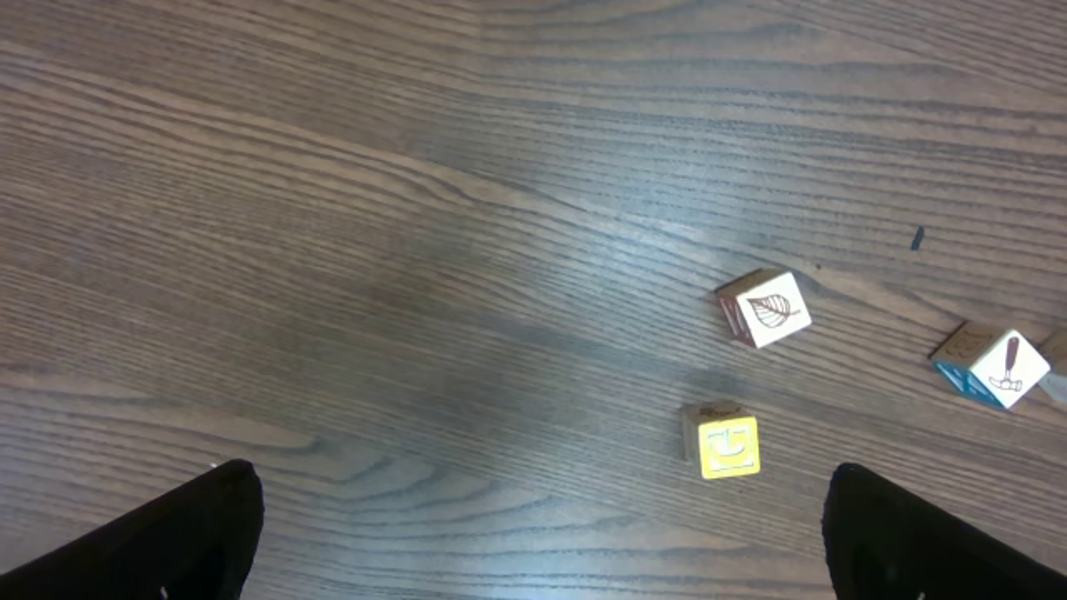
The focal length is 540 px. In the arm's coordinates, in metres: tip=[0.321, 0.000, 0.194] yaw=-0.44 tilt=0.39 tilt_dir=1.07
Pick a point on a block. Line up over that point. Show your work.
Block: at (987, 359)
Going straight down, the gripper lands at: (523, 339)
Offset right in the picture ≈ 0.237 m
Offset up in the picture ≈ -0.005 m
Picture right, in the arm's axes = (cos(yaw), sin(yaw)) = (cos(-0.44), sin(-0.44)) = (0.905, -0.426)
Picture up, in the arm's axes = (-sin(yaw), cos(yaw)) = (0.426, 0.905)
Move = offset right × picture right + offset up × picture up = 0.237 × (0.905, -0.426) + (-0.005) × (0.426, 0.905) = (0.212, -0.105) m
Goal = tip + move = (0.321, 0.000) + (0.212, -0.105) = (0.533, -0.105) m
Length of the move = √(0.212² + (-0.105)²) = 0.237 m
Lined up already (within 0.02 m)? 0.237 ≥ 0.02, so no
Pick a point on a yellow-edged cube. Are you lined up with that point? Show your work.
Yellow-edged cube: at (721, 434)
Going straight down, the gripper lands at: (523, 339)
Offset right in the picture ≈ 0.100 m
Offset up in the picture ≈ -0.044 m
Picture right, in the arm's axes = (cos(yaw), sin(yaw)) = (cos(-0.44), sin(-0.44)) = (0.905, -0.426)
Picture up, in the arm's axes = (-sin(yaw), cos(yaw)) = (0.426, 0.905)
Move = offset right × picture right + offset up × picture up = 0.100 × (0.905, -0.426) + (-0.044) × (0.426, 0.905) = (0.072, -0.082) m
Goal = tip + move = (0.321, 0.000) + (0.072, -0.082) = (0.393, -0.082) m
Length of the move = √(0.072² + (-0.082)²) = 0.109 m
Lined up (within 0.02 m)? 0.109 ≥ 0.02, so no
